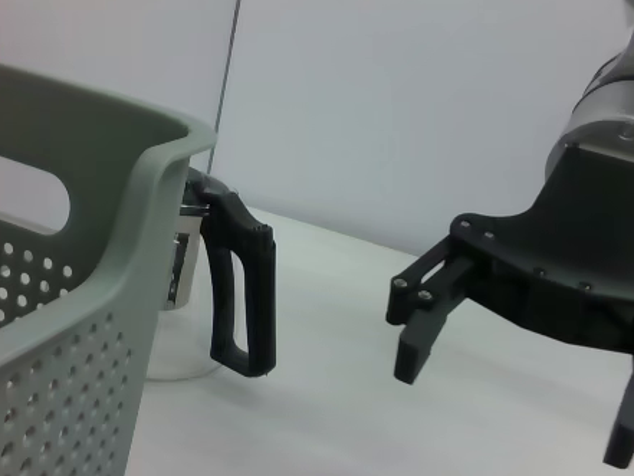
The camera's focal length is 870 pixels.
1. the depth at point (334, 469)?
The depth is 48.6 centimeters.
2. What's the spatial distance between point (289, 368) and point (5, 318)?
That's roughly 26.2 centimeters.
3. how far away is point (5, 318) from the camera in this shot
It's 37.0 centimeters away.
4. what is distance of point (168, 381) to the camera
I'd say 54.0 centimeters.
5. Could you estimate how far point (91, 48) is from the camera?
Point (91, 48) sits about 70.3 centimeters away.
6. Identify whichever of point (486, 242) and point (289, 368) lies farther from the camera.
My answer is point (289, 368).
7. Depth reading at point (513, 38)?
About 86.7 centimeters.
